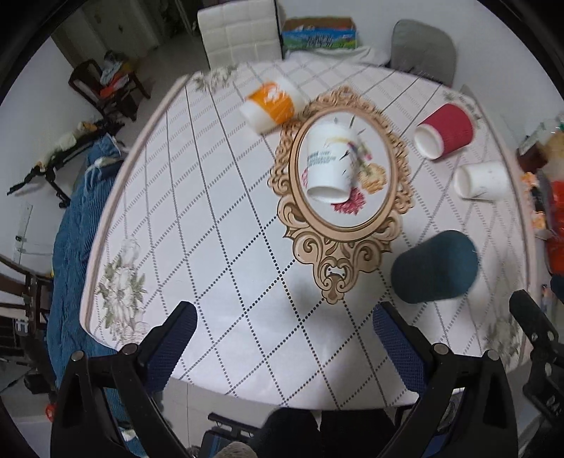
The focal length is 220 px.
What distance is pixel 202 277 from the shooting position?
285 millimetres

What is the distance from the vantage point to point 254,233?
29.5cm

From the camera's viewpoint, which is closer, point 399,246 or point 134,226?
point 399,246

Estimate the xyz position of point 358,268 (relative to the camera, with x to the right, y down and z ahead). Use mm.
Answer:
(96, 36, 267)

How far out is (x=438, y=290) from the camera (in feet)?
0.521

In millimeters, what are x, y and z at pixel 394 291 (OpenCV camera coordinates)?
(144, 67, 252)

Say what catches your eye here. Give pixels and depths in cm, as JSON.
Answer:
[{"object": "round table", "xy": [211, 225], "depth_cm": 30.5}]

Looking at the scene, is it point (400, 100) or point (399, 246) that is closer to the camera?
point (399, 246)

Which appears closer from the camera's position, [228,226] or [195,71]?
[228,226]

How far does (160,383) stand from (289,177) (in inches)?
11.79

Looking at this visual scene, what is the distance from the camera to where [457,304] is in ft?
0.763

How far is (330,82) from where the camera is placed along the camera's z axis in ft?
1.236

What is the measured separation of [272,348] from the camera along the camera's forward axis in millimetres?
249

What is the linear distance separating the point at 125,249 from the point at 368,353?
0.422 metres

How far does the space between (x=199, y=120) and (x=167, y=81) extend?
2.501 metres

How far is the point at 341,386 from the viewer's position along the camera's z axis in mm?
225

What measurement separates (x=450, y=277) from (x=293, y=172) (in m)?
0.255

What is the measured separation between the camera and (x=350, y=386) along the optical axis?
223mm
